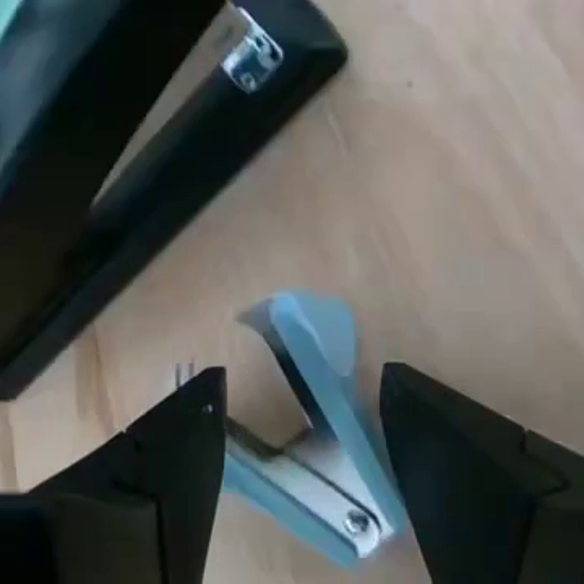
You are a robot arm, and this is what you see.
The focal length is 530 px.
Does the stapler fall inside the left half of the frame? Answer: Yes
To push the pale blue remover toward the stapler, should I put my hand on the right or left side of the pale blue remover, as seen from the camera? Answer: Right
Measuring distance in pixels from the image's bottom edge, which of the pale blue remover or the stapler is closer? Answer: The pale blue remover
